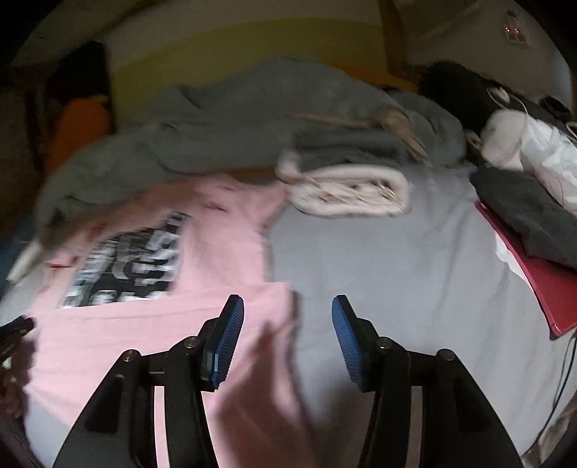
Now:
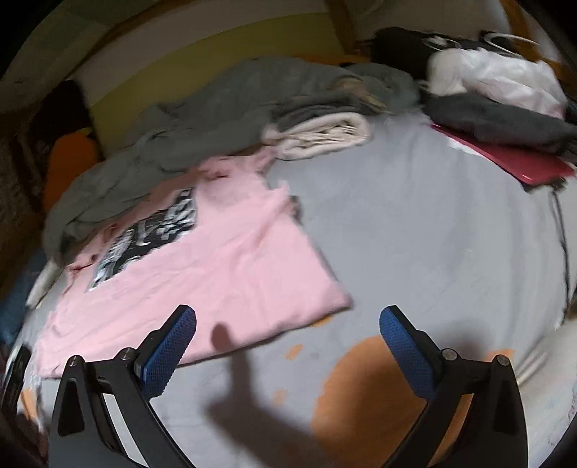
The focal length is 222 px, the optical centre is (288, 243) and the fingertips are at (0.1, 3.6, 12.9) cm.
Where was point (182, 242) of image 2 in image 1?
[153, 306]
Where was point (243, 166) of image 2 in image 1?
[246, 209]
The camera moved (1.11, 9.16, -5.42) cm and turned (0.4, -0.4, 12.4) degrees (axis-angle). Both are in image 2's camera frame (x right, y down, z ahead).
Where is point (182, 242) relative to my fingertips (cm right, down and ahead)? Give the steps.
In image 1: (153, 306)
Lens distortion: too large to triangulate
Estimated depth ≈ 22.4 cm
Right of the camera ≈ -11.6 cm
Down from the camera ≈ 0.0 cm
From the fingertips = (right, down, depth) - fingertips = (-11.6, 0.0, 22.4) - (0.1, 3.6, 12.9) = (-11.7, -3.6, 9.5) cm
Is that point where the fingertips would close? no
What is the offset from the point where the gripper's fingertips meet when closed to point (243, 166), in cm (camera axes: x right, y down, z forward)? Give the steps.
In image 1: (246, 209)
Lens distortion: too large to triangulate
Estimated depth ≈ 33.1 cm
Right of the camera ≈ -7.0 cm
Down from the camera ≈ -12.1 cm
From the fingertips = (right, down, depth) - fingertips = (-7.0, -12.1, 33.1) - (0.1, 3.6, 12.9) = (-7.1, -15.7, 20.2) cm
Is that point where the fingertips would close? no
